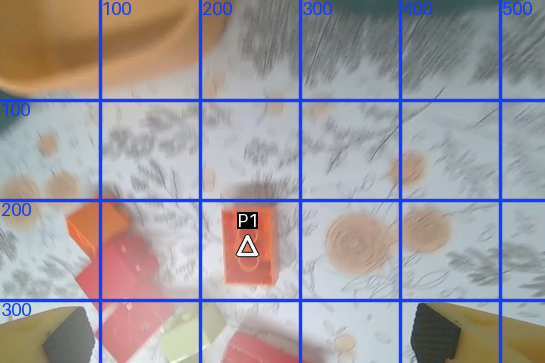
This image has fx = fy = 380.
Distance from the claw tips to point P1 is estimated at 144 mm.
